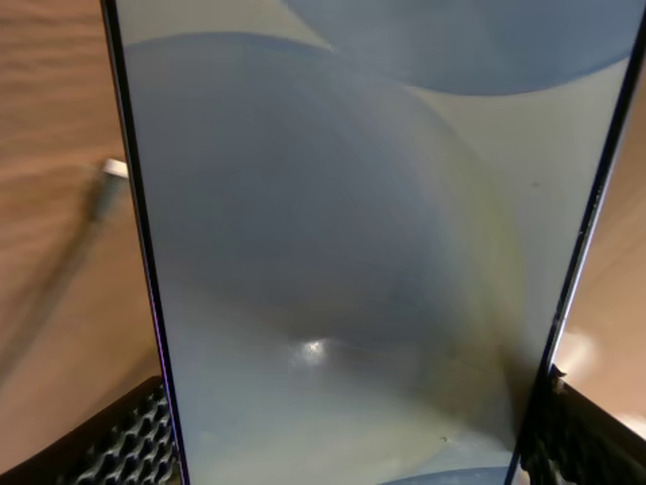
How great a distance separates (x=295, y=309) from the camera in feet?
0.263

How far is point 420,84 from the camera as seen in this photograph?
2.56 inches

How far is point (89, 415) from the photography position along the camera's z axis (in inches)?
14.94

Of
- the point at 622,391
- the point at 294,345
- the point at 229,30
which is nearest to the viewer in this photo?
the point at 229,30

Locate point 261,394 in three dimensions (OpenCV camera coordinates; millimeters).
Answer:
(-12, 30, 88)

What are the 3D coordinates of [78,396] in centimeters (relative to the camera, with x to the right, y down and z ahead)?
(-18.9, 11.9, 33.9)

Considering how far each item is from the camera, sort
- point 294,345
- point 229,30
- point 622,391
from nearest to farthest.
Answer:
point 229,30 → point 294,345 → point 622,391

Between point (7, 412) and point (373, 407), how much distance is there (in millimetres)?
276

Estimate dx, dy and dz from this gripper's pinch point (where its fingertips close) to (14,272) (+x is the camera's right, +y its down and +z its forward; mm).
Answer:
(-139, -20, 102)

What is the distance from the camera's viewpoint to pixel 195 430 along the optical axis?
0.091m

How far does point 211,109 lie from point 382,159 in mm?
28

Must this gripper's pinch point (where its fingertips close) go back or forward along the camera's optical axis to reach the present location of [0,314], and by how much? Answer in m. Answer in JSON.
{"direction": "forward", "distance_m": 0.111}

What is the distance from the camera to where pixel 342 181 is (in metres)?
0.071

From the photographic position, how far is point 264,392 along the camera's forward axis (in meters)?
0.087

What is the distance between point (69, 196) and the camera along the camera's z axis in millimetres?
196

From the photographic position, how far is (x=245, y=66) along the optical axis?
2.55 inches

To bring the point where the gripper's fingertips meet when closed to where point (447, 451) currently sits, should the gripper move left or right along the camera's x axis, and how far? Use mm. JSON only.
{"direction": "right", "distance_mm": 26}

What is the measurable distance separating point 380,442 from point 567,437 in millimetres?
36

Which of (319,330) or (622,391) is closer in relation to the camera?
(319,330)

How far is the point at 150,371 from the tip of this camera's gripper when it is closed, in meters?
0.404

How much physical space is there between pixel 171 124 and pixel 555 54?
0.192ft

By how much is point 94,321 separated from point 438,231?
275mm

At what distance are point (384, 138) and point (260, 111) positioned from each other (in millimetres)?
20

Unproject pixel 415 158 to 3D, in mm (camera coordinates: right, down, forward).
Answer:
(15, -13, 69)

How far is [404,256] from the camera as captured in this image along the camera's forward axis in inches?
2.99

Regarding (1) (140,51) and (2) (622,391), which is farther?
(2) (622,391)

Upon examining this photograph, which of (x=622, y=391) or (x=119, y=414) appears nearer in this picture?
(x=119, y=414)
